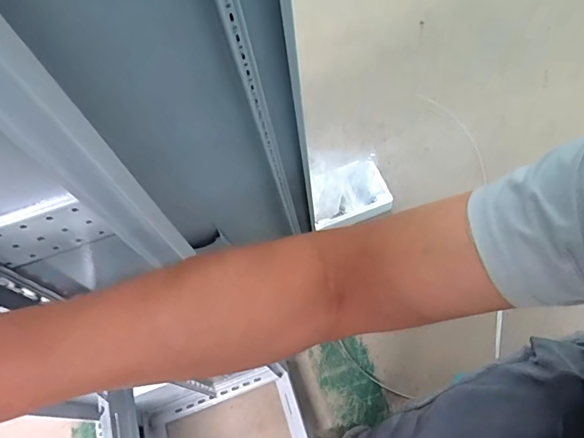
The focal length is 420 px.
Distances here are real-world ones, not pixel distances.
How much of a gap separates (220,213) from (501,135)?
0.931 metres

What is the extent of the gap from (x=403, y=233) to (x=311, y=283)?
0.075 metres

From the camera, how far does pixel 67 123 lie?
28.9cm

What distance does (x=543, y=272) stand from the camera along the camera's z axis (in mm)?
234

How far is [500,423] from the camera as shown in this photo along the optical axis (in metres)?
0.386

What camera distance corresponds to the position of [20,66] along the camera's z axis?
9.82 inches

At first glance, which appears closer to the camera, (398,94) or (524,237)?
(524,237)

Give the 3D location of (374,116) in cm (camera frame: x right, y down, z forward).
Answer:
(29.7, -36.5, 149.5)

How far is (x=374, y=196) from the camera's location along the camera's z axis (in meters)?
1.212

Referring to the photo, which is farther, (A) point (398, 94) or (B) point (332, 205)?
(A) point (398, 94)

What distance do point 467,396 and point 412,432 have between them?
80mm

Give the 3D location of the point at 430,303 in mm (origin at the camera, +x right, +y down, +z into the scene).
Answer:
(93, 56, 275)

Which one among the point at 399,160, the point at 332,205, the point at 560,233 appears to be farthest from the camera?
the point at 399,160

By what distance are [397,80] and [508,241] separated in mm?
1214

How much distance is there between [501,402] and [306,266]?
271 millimetres

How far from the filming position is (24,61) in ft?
0.810

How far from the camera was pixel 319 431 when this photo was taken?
3.292 feet

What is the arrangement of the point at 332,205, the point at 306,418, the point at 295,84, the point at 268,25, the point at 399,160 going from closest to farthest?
the point at 268,25 → the point at 295,84 → the point at 306,418 → the point at 332,205 → the point at 399,160

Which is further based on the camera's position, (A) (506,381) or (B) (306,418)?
(B) (306,418)

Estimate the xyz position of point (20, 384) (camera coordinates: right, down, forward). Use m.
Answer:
(-0.141, 0.086, 0.229)

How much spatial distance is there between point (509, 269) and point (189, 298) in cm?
19.9

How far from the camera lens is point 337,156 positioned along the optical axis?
1181mm

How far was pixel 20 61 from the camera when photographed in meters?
0.247
